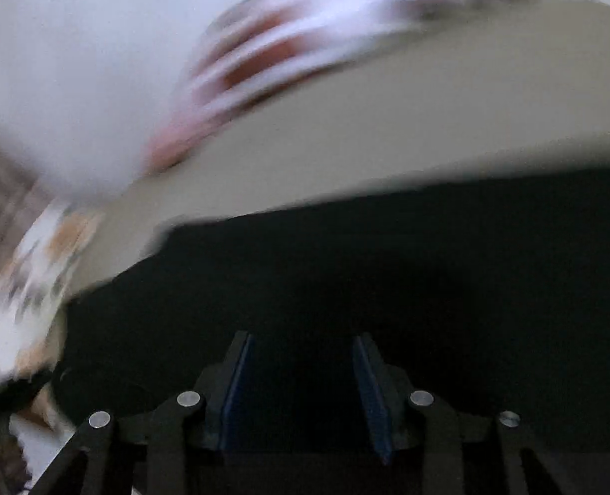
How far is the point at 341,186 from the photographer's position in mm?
250

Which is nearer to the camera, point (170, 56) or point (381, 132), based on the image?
point (381, 132)

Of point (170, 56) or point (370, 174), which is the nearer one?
point (370, 174)

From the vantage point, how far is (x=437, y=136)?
0.210 metres

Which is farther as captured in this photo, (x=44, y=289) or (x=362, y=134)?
(x=44, y=289)

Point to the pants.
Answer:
[453, 272]

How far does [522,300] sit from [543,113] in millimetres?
151

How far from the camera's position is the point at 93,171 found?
915 mm

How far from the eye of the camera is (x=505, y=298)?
0.352ft

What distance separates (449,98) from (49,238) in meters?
1.317

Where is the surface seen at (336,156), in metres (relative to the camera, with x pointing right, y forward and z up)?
(0.030, 0.283, 0.087)

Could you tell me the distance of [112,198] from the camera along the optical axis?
3.376 feet

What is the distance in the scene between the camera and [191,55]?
0.550 meters

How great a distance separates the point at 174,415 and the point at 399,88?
1.135ft

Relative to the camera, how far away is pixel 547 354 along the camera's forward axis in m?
0.087

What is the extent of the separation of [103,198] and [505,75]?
1.309 meters

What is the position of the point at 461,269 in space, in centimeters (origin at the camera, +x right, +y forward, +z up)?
(7.2, 12.6, -0.9)

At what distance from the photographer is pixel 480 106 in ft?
0.647
